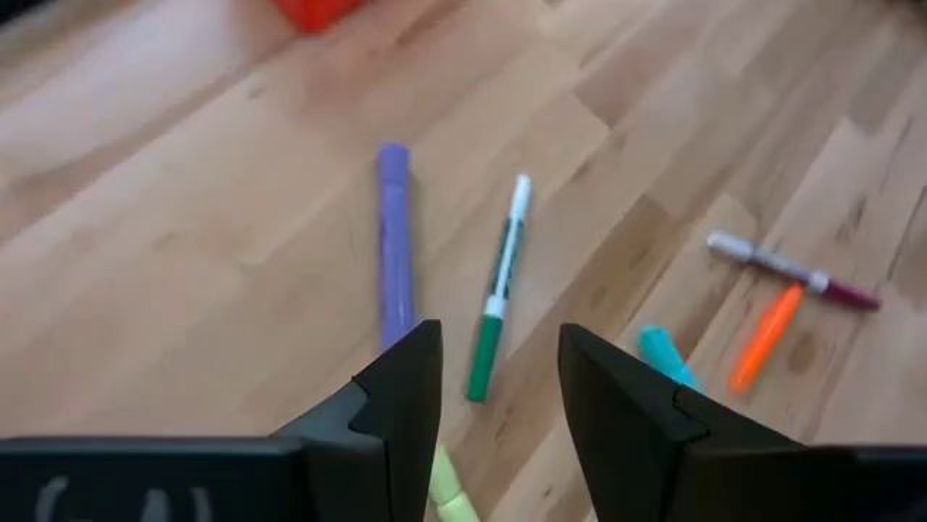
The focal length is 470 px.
Tell me the sideways distance I'd have to cover to line up with the orange-brown marker at (774, 324). No need to be exact.
Right: 19 centimeters.
gripper pushed 9.7 centimeters where it points... still short of the orange-brown marker at (774, 324)? Reply YES or NO.
YES.
